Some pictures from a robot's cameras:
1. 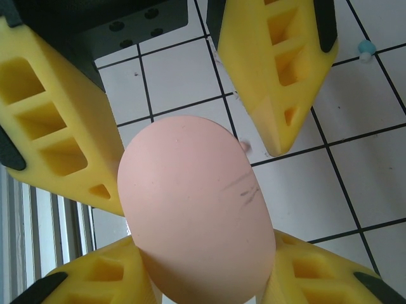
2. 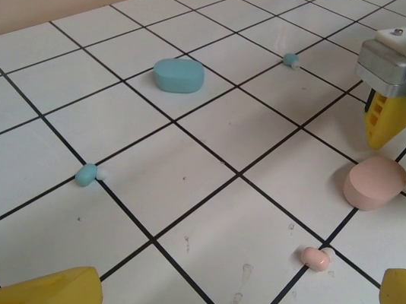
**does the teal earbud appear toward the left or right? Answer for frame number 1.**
Right

